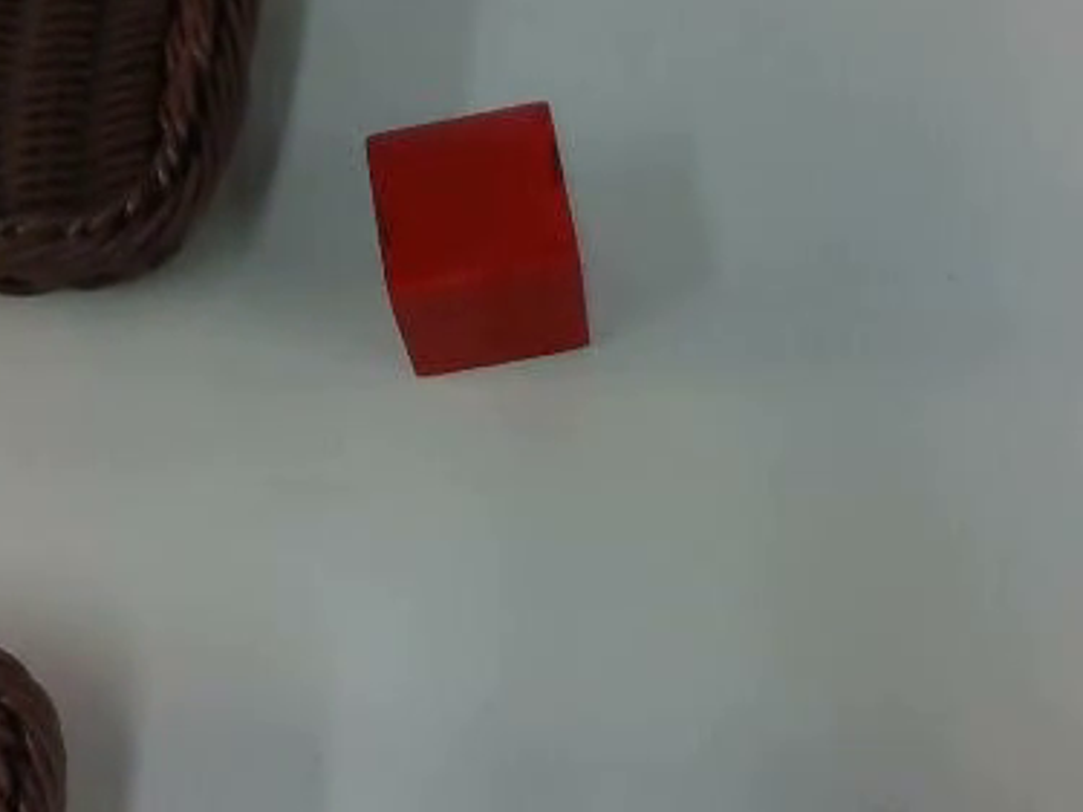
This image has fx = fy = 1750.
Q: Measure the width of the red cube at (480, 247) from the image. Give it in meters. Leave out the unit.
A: 0.048
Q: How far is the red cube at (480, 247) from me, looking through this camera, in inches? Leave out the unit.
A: 17.4
